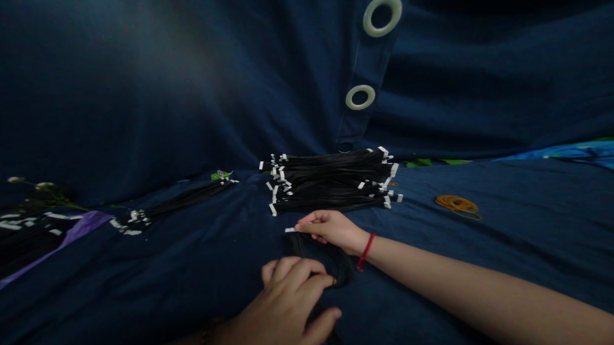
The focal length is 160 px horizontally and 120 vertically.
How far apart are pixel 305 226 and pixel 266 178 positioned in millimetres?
329

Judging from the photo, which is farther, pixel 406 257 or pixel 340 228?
pixel 340 228

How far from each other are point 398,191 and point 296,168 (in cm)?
27.9

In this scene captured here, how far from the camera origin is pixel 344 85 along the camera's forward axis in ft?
1.311

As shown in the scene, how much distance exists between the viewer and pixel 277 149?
0.516 meters

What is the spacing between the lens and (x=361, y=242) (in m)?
0.231

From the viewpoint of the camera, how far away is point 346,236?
0.240 metres

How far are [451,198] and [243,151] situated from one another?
1.911 ft

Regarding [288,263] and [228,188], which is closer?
[288,263]

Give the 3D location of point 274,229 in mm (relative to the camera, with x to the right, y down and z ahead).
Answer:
(-69, 160, 323)

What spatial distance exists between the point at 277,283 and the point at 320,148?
448 mm

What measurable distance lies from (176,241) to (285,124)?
1.494 ft

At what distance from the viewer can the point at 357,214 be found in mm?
350

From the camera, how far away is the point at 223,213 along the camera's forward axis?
0.386m

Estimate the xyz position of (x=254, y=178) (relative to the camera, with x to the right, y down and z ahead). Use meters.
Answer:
(-0.191, 0.026, 0.548)

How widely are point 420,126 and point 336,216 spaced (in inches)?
17.34

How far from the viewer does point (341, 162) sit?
1.339 ft

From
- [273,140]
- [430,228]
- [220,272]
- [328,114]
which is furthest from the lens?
[273,140]

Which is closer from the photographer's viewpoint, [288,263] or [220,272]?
[288,263]

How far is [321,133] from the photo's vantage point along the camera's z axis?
484mm

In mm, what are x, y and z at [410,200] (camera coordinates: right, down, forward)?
(240, 88, 384)

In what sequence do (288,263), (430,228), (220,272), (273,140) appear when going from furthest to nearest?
(273,140) → (430,228) → (220,272) → (288,263)

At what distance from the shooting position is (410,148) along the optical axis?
0.536 metres
